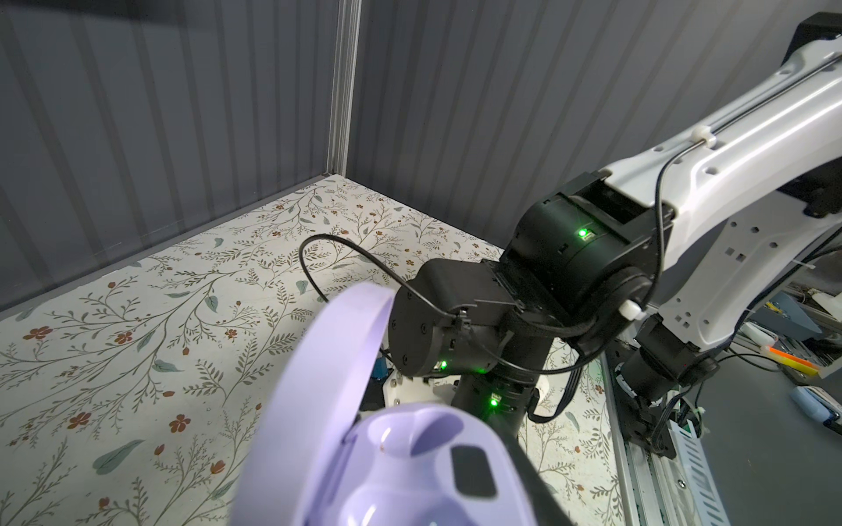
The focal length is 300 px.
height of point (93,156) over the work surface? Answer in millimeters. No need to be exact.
129
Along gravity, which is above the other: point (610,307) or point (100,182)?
point (610,307)
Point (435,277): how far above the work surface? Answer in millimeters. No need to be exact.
241
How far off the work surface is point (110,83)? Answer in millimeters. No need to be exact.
205
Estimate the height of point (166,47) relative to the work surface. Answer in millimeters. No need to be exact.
245
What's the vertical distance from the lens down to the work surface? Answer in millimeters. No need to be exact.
346
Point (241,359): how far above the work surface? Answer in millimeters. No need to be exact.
0
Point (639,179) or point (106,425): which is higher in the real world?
point (639,179)
